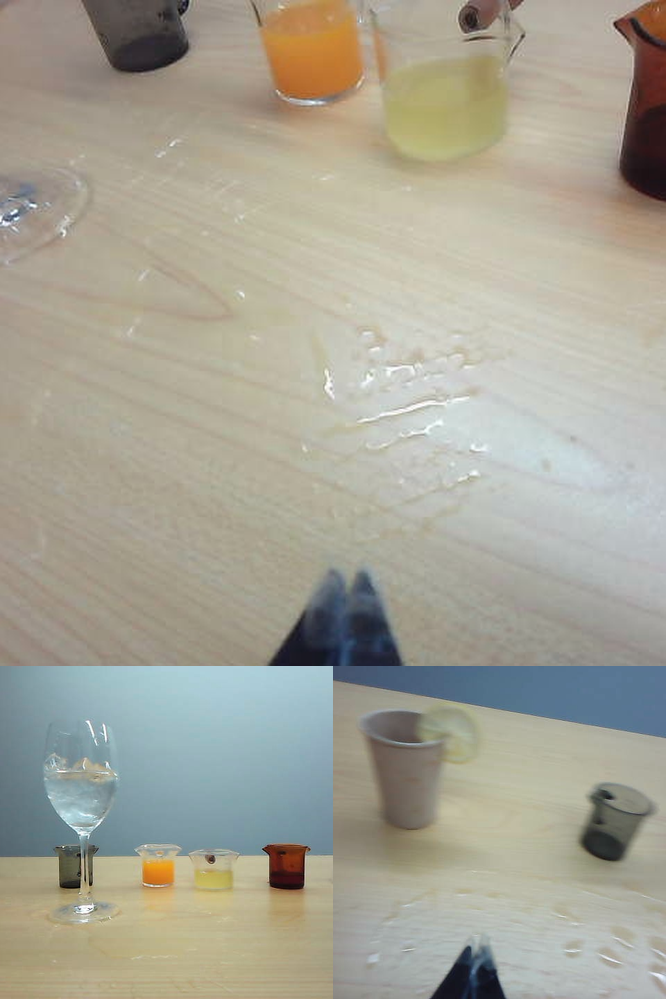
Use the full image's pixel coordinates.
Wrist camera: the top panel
Operator: The goblet seen at (9, 211): still ahead of the fingertips after they advance 0.1 m in the direction they face? Reply YES or NO.
Robot: YES
Operator: In this wrist-cam shot, is the goblet seen at (9, 211) right of the fingers? Reply YES or NO.
Robot: NO
